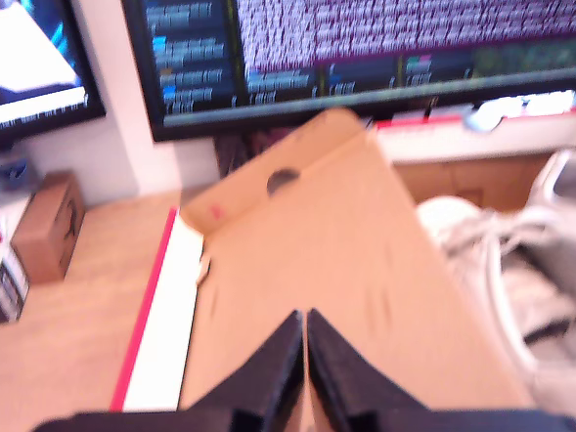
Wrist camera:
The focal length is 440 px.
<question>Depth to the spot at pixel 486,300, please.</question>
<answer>10.0 in</answer>
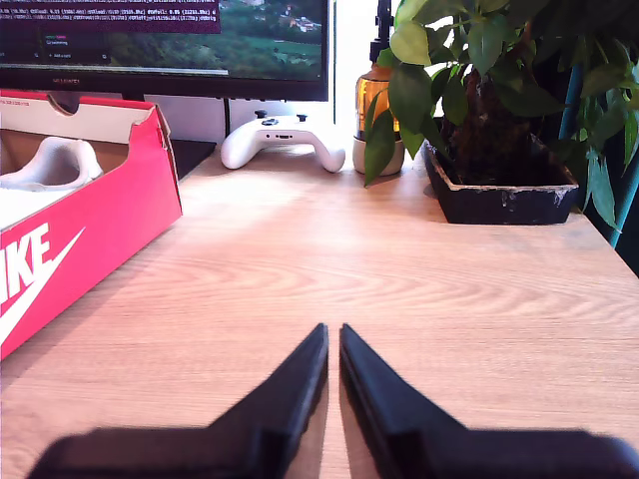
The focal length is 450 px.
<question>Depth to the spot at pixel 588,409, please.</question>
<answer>10.4 in</answer>
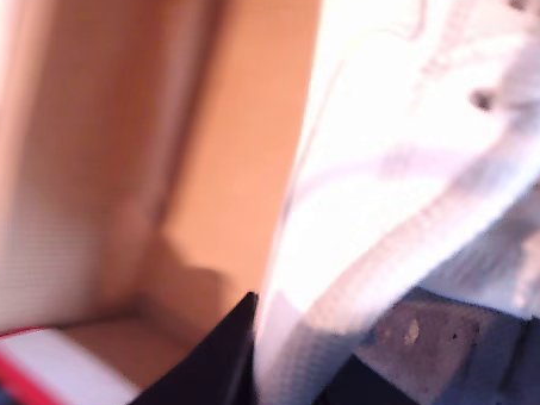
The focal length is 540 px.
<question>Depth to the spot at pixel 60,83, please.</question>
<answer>10.9 in</answer>
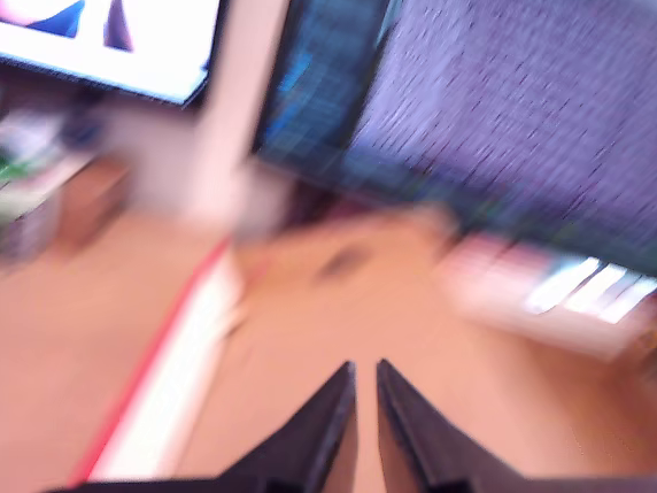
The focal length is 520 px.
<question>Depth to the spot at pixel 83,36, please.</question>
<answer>18.4 in</answer>
